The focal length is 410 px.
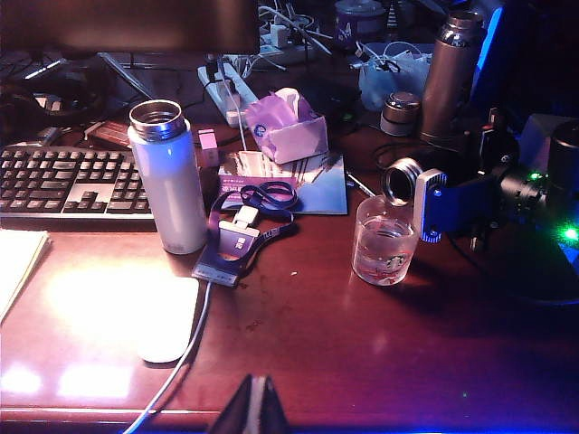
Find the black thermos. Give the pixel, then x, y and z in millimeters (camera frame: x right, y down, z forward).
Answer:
(402, 180), at (114, -41, 446)

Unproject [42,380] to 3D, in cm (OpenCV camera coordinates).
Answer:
(-26.5, 16.9, 42.9)

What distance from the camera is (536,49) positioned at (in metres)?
0.914

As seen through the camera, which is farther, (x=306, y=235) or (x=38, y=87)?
(x=38, y=87)

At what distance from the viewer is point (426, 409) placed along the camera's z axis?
420 mm

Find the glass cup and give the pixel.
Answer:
(384,241)

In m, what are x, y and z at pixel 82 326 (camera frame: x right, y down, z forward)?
(-0.247, 0.126, 0.476)

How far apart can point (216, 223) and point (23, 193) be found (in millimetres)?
284

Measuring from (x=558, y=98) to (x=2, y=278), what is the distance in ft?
3.725

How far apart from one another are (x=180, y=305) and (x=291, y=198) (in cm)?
22.5

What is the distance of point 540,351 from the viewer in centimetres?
47.1

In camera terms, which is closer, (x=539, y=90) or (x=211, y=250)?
(x=211, y=250)

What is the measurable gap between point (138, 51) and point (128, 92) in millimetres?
170

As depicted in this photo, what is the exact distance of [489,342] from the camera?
18.80 inches

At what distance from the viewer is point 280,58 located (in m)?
0.984

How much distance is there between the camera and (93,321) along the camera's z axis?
0.481m

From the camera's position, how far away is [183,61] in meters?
1.021

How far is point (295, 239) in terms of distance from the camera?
0.586 metres

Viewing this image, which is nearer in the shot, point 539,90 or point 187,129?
point 187,129
